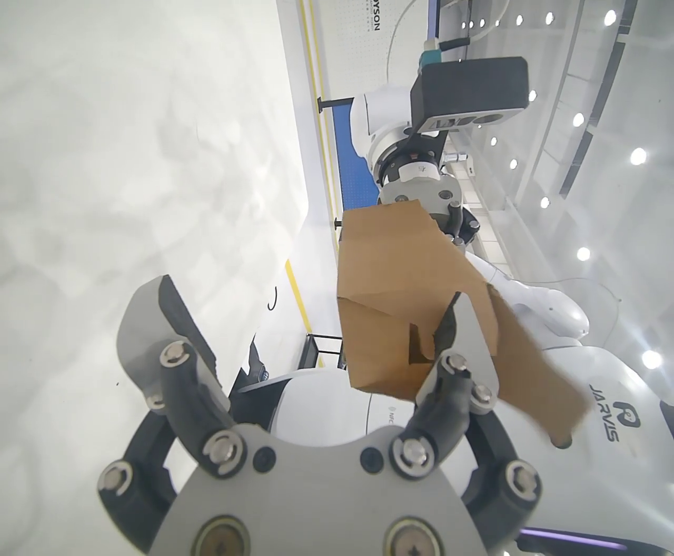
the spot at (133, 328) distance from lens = 80 mm
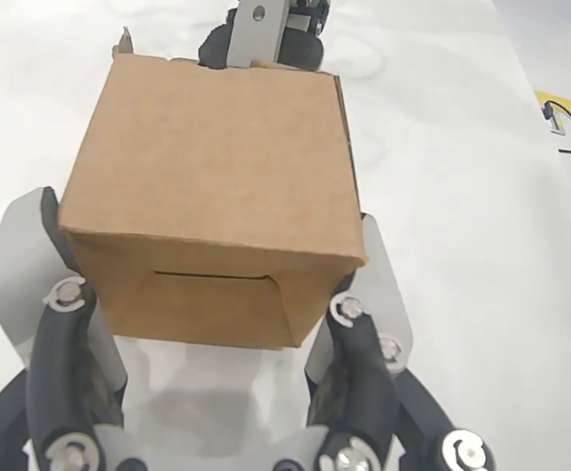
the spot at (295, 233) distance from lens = 98 mm
